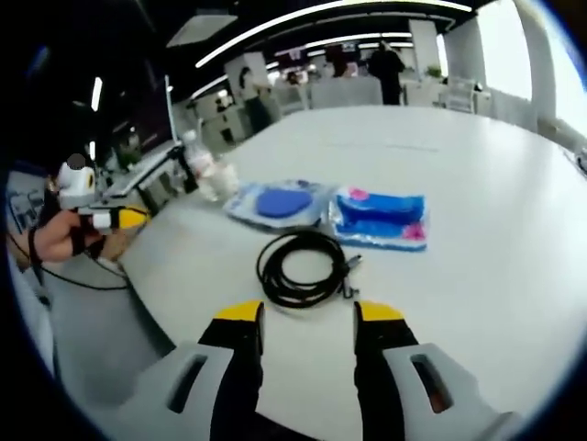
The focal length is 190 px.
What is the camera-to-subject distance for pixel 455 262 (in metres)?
0.18

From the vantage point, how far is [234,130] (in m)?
3.87

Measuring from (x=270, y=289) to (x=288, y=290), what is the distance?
2.1 cm

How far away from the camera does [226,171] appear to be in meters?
0.35

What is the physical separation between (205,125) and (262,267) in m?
4.86

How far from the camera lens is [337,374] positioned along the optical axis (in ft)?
0.43

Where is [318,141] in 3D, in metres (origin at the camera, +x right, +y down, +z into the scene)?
(0.051, -0.229, 0.565)

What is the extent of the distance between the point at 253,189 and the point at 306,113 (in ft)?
2.70

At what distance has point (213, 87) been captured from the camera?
3.59 m

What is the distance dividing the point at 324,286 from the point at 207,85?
5231 millimetres

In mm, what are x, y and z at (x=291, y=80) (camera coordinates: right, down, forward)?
(-189, -2318, 2756)

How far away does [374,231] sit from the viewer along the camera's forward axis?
9.52 inches

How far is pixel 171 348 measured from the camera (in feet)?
0.55

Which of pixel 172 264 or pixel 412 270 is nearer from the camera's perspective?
pixel 412 270

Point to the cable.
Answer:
(304, 266)

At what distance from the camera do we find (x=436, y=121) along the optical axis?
21.71 inches

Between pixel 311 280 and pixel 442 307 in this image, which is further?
pixel 311 280

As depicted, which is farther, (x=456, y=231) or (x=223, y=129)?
(x=223, y=129)
